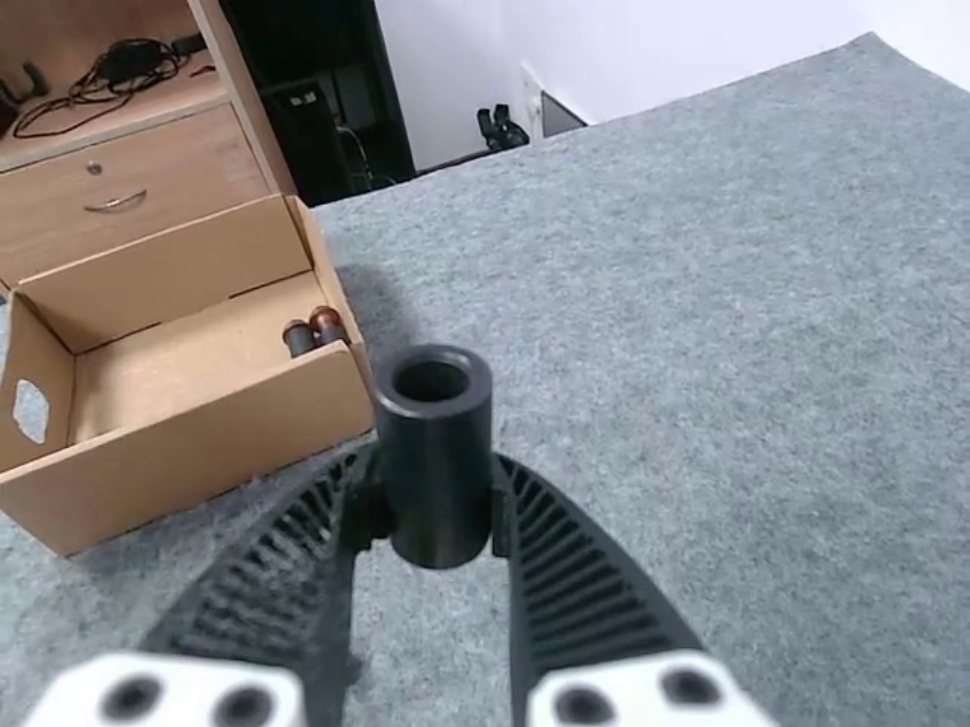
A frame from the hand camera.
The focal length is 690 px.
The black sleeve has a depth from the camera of 10.9 centimetres.
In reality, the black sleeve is 1.9 centimetres wide.
